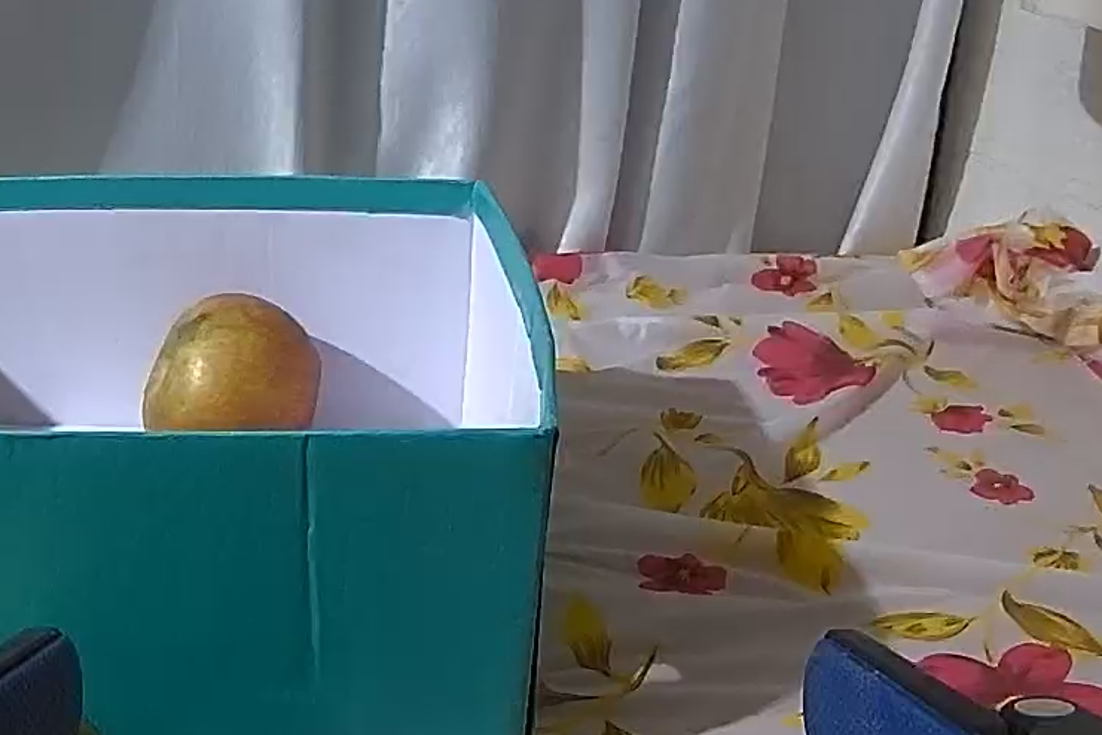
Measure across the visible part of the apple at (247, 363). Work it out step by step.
Physical size ≈ 6.3 cm
Edges: (153, 363), (321, 363)
Size in pixels = 321 - 153 = 168 px
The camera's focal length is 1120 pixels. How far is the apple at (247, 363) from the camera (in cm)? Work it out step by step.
Distance = focal length · physical size / size in pixels = 1120 · 6.3 / 168 = 42.0 cm
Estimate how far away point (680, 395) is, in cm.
49.7
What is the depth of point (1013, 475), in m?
0.45
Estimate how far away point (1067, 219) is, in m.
0.59
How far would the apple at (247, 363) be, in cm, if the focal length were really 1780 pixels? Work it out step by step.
Distance = focal length · physical size / size in pixels = 1780 · 6.3 / 168 = 66.8 cm
